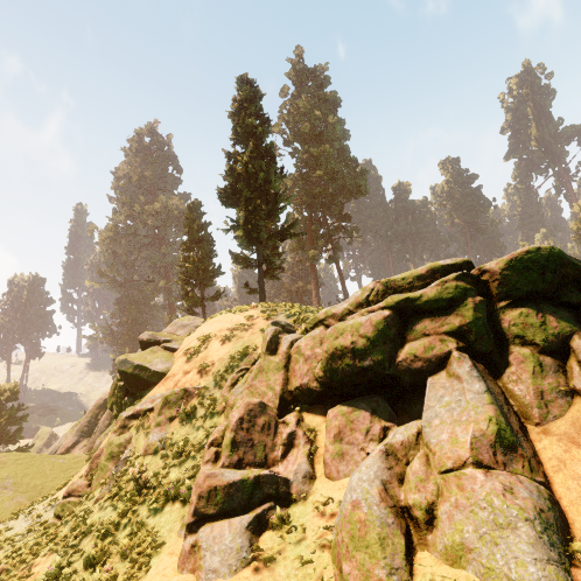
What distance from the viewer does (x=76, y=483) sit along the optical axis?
13844mm

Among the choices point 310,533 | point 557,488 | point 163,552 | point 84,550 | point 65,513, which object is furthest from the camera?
point 65,513

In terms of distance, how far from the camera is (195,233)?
38.8 meters

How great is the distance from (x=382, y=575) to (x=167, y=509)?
22.5 feet

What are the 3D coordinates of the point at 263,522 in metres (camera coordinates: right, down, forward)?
(-0.61, 5.02, 8.04)

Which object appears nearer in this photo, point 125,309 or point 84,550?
point 84,550

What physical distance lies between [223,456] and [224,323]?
28.9 ft

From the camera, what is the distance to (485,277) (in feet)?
30.6

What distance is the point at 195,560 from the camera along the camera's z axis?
24.2 ft

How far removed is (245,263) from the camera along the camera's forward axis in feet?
112

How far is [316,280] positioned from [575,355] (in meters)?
40.9

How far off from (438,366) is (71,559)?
11.1 m

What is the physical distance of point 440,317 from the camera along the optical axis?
9276 mm

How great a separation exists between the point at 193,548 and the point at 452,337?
7.34 meters

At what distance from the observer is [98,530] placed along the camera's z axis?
10.8 metres

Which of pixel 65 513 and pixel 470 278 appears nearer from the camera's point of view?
pixel 470 278

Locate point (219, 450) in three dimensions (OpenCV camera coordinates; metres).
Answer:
(-1.90, 4.29, 9.90)

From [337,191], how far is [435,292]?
1722 inches

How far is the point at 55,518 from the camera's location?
1316 centimetres

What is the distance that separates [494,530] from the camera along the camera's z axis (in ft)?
17.0

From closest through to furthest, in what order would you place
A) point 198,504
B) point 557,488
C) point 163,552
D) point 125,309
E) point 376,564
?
1. point 376,564
2. point 557,488
3. point 198,504
4. point 163,552
5. point 125,309

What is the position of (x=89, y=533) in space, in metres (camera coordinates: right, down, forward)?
(-5.99, 7.23, 10.88)

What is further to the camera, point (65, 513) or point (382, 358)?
point (65, 513)
